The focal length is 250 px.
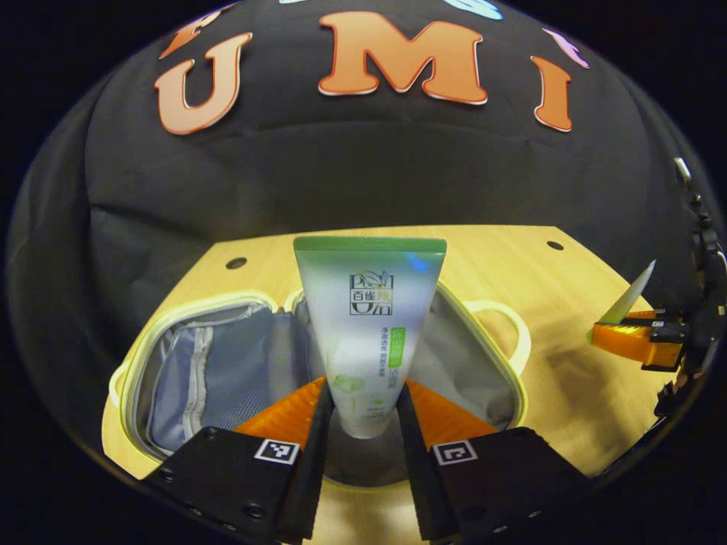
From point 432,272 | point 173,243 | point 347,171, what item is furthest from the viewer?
point 173,243

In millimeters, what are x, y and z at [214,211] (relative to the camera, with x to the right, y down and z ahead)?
(-406, -190, 547)

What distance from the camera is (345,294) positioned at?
7.7cm

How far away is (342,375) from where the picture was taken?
9.8 cm

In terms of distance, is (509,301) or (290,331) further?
(509,301)

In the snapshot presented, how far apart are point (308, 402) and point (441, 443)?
0.071 meters

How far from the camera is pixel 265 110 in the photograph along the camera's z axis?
38.1 cm

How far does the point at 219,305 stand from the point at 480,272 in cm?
48.2

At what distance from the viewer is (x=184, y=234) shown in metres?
0.575

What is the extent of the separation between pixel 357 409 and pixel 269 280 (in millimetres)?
423

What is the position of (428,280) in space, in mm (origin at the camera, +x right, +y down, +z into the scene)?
(21, 3, 75)

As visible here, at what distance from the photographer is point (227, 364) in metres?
0.244

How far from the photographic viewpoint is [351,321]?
0.082 meters

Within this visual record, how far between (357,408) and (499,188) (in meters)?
0.670

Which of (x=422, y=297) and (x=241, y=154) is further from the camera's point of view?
(x=241, y=154)

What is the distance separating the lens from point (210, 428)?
60 mm

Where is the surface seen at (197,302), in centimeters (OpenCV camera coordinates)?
(-26.2, 5.2, 31.0)

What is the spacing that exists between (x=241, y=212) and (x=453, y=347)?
598 mm

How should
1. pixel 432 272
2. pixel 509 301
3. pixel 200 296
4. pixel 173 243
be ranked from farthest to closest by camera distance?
pixel 173 243 > pixel 200 296 > pixel 509 301 > pixel 432 272

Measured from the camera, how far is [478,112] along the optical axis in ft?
1.303

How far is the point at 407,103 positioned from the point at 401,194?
0.856 ft

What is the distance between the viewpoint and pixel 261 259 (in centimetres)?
55.8

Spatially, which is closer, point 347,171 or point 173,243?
point 347,171
